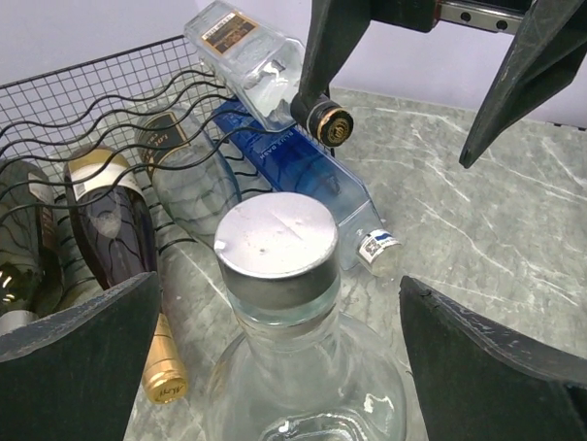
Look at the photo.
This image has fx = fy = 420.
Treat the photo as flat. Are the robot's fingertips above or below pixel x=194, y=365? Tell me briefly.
The robot's fingertips appear above pixel x=194, y=365 in the photo.
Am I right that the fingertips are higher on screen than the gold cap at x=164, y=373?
Yes.
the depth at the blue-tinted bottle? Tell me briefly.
The camera is 0.40 meters from the blue-tinted bottle.
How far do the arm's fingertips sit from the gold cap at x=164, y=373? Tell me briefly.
About 0.17 meters.
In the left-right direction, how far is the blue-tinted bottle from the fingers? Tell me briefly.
0.01 meters to the right, more or less.
